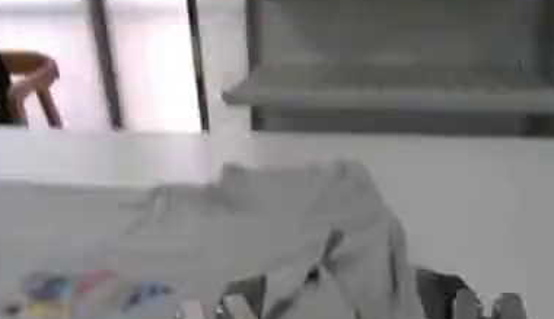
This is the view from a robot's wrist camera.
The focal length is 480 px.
The photo places the spot at pixel x=45, y=54 at a depth of 1977 millimetres.
The spot at pixel x=267, y=249 sits 423 millimetres from the camera.
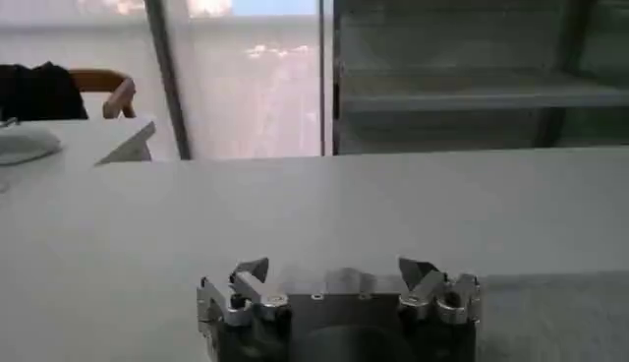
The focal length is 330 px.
The photo places the spot at pixel x=481, y=87 at a depth of 1027 millimetres.
The spot at pixel x=584, y=317 sits 201 millimetres from the camera.
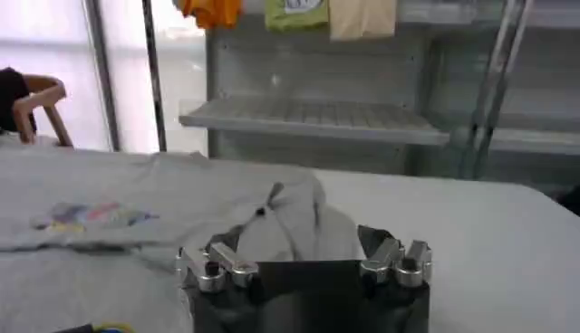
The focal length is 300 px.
The photo places the spot at pixel x=141, y=250 at a depth of 273 millimetres.
The spot at pixel x=265, y=243 sits 292 millimetres from the camera.
